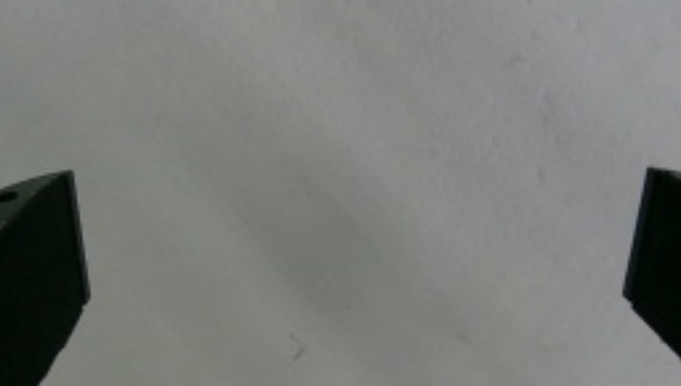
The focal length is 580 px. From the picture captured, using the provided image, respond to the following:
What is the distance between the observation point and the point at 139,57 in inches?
6.90

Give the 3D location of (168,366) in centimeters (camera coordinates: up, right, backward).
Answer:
(-5.5, -5.5, -18.3)

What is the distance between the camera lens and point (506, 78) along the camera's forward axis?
0.620 feet

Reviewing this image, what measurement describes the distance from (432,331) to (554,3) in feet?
0.370

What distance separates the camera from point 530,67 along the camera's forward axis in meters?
0.190

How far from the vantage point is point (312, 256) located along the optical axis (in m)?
0.185

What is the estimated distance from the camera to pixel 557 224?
0.194 m

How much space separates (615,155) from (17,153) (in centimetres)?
19.2

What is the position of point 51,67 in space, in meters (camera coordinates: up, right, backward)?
(0.039, -0.091, -0.172)

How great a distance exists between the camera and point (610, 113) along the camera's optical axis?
0.194 metres

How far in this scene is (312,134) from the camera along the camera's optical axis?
0.600 feet

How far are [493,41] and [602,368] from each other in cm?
11.2

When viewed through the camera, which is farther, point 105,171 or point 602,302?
point 602,302

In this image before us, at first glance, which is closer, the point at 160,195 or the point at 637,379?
the point at 160,195

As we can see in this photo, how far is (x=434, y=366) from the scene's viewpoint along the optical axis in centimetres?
19.2

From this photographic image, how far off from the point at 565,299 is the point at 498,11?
0.312 ft

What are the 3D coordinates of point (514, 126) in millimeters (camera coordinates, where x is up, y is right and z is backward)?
(22, 56, -190)

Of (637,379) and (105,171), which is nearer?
(105,171)

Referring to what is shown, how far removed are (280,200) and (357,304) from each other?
41mm

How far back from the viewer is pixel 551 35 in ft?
0.623

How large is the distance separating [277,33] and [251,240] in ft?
0.217
